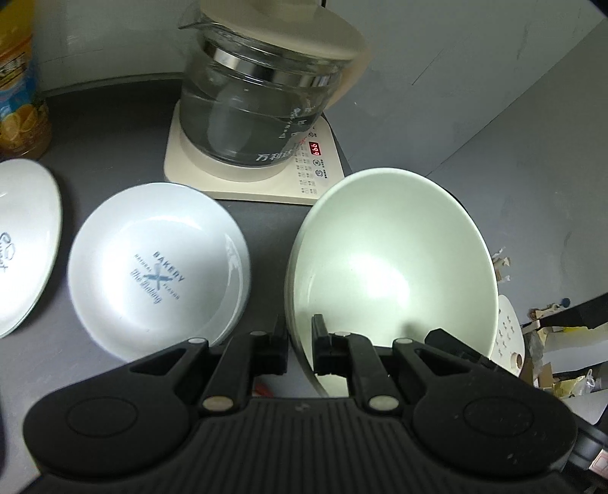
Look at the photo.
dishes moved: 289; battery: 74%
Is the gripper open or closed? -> Partly open
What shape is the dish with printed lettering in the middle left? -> Round
Say which is nearer to the lens: the spot at pixel (129, 136) or the spot at pixel (499, 103). -> The spot at pixel (129, 136).
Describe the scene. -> A black gripper reaches over a grey surface, with a pale bowl tilted up at its jaws. White dishes sit to the left, and a glass kettle with a cream lid stands on a cream base behind them. An orange bottle is partly visible in the upper left corner.
Does the pale green bowl located at (388, 266) appear deeper in the image than the point located at (160, 272)? -> Nope.
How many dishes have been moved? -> 289 dishes
